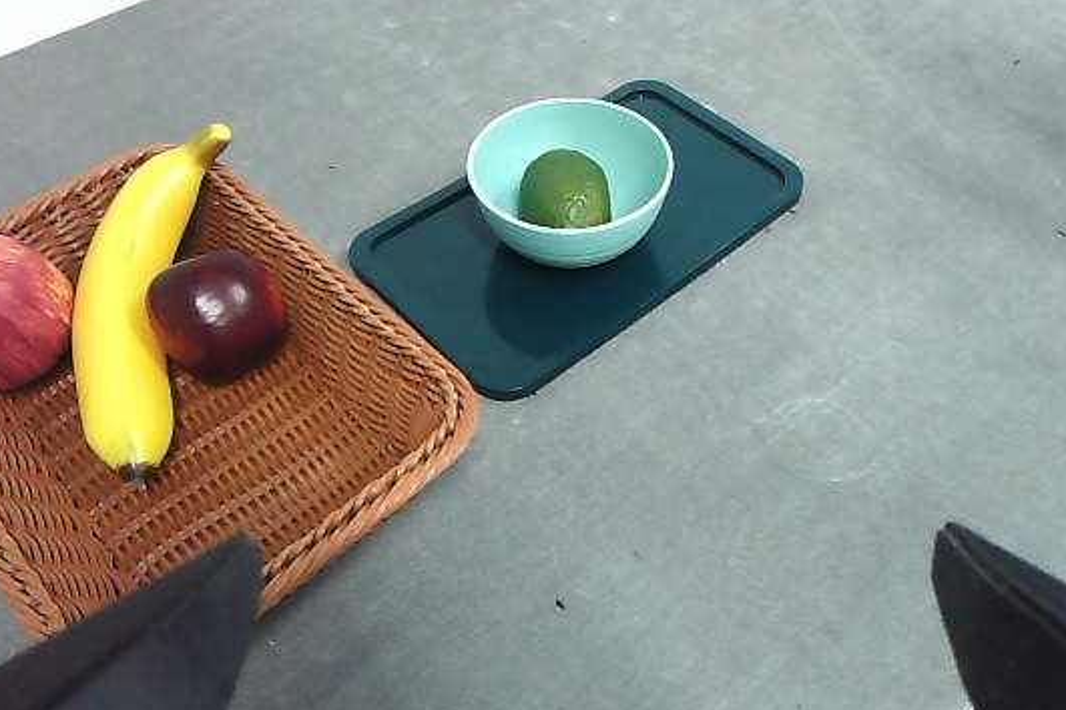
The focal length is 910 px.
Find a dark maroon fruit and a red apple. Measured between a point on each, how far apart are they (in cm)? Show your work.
Dark maroon fruit: pixel (215, 313), depth ≈ 44.0 cm
Red apple: pixel (1, 309), depth ≈ 43.4 cm
Gap in the image plane ≈ 9.9 cm
Depth gap = 44.0 - 43.4 = 0.6 cm
Distance = √(gap in the image plane² + depth gap²) = √(9.9² + 0.6²) = 9.9 cm
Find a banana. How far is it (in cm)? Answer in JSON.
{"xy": [125, 317], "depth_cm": 45.4}
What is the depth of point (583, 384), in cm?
49.4
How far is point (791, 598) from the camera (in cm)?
41.9
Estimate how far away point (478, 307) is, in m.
0.517
